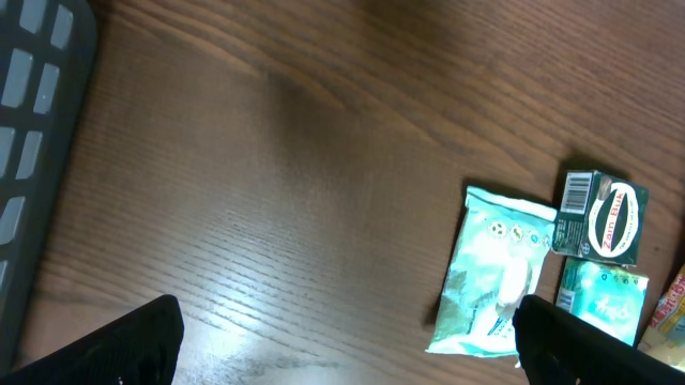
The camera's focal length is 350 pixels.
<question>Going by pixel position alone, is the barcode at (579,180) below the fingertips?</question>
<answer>no</answer>
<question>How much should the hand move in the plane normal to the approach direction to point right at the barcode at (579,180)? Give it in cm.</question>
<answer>right: 18 centimetres / down: 3 centimetres</answer>
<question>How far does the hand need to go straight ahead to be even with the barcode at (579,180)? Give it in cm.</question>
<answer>17 centimetres</answer>
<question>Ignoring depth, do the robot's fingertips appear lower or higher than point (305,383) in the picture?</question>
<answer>higher</answer>
